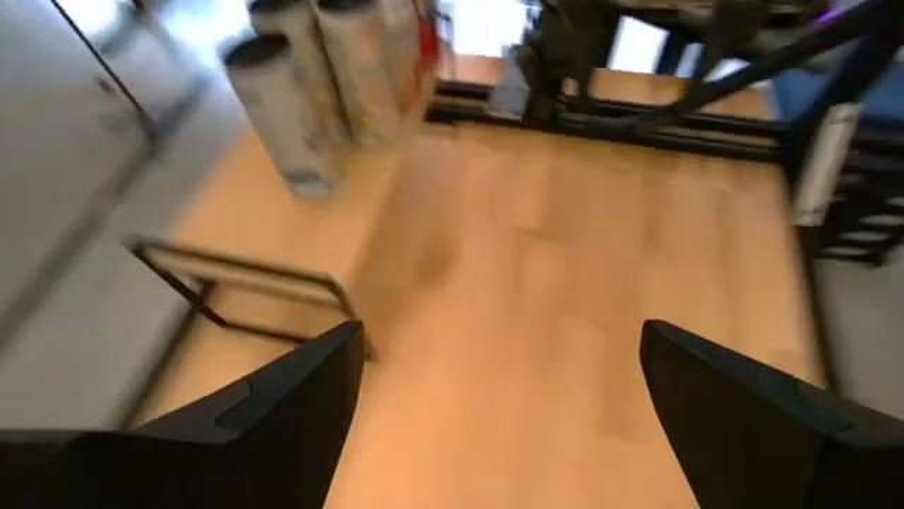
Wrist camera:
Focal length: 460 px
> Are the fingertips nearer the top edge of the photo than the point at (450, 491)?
yes
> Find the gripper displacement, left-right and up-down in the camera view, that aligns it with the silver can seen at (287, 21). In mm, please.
152 mm to the left and 112 mm up
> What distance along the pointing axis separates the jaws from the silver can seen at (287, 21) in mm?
about 326 mm
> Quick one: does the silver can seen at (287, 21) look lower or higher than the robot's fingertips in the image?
higher
